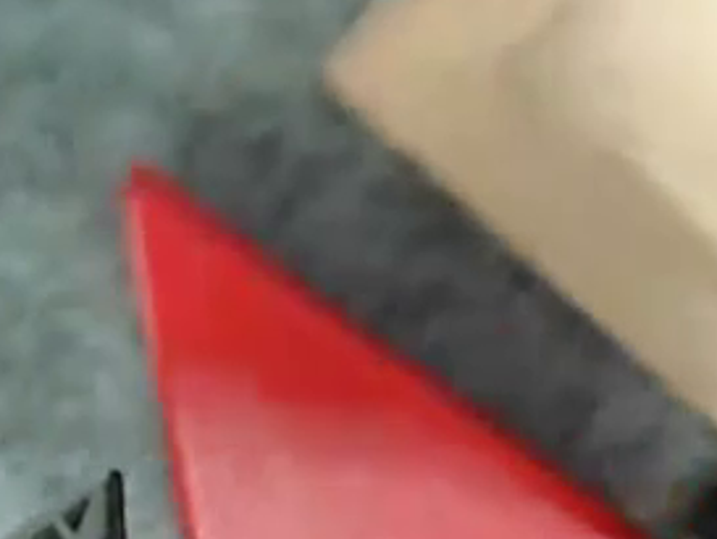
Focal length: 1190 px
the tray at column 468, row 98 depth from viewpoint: 4 in.
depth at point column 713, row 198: 5 in.
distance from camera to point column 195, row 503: 5 in.
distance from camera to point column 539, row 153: 4 in.
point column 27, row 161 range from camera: 5 in.
